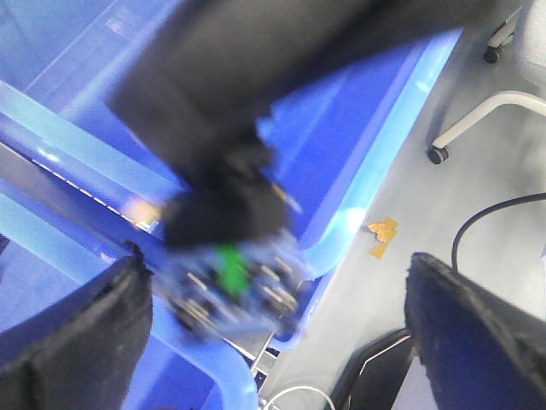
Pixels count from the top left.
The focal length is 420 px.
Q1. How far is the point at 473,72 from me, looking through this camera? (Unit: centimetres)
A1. Roughly 143.0 cm from the viewpoint.

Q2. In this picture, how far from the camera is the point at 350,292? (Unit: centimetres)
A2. Approximately 113.8 cm.

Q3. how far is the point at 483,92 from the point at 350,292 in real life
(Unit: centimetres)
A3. About 81.3 cm.

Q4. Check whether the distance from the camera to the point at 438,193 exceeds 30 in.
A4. Yes

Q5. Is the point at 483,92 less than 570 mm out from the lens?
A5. No

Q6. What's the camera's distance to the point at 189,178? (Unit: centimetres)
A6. Looks like 12.7 cm.

